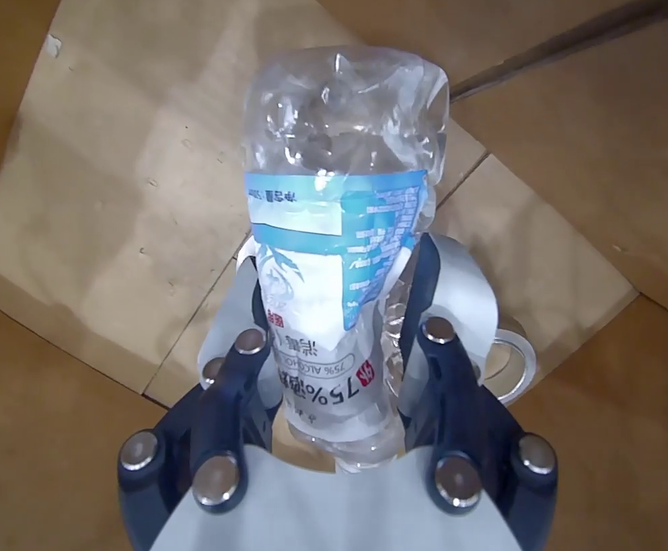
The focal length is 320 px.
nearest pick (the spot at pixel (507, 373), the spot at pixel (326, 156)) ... spot at pixel (326, 156)
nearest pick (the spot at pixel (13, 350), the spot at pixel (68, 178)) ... spot at pixel (68, 178)
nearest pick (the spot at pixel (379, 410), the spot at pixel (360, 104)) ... spot at pixel (360, 104)
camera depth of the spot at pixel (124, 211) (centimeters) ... 15.7
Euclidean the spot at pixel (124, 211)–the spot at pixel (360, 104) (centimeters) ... 13.3
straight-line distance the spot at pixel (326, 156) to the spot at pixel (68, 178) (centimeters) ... 14.3
